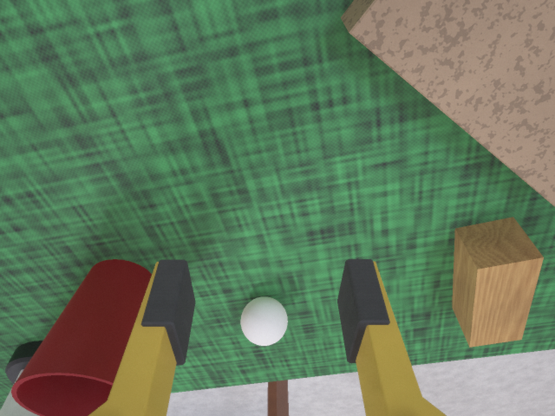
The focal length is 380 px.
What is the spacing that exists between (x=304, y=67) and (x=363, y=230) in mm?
134

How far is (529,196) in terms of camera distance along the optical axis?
26.7 centimetres

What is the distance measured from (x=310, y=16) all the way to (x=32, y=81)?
0.156 metres

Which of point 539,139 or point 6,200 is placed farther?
point 6,200

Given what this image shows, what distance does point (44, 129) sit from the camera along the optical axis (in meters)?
0.227

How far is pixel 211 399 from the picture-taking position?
245.1 cm

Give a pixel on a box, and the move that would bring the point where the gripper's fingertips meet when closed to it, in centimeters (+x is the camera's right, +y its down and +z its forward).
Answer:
(476, 70), offset (9.9, -9.0, 5.7)

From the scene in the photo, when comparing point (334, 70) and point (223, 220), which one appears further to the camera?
point (223, 220)

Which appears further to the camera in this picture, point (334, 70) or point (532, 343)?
point (532, 343)

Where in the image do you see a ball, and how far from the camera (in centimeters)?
(264, 321), 30.6 centimeters

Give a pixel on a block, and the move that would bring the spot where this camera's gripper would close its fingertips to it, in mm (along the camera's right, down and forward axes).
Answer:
(493, 281), offset (155, 27, 140)

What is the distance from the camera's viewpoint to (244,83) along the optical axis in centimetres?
21.1

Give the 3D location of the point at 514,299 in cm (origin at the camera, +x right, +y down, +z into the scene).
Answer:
(17.5, 6.8, 27.8)

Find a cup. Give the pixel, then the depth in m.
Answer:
(85,343), 0.237 m

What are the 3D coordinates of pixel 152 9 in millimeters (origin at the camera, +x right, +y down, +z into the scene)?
(-62, -98, 186)

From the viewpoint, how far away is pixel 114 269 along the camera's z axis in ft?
0.960

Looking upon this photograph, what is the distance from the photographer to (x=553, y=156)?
21.3 centimetres

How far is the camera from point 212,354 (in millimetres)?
401

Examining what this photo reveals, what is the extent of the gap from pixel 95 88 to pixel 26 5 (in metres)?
0.047

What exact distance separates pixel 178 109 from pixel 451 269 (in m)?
0.252

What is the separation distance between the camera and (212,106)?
219 mm
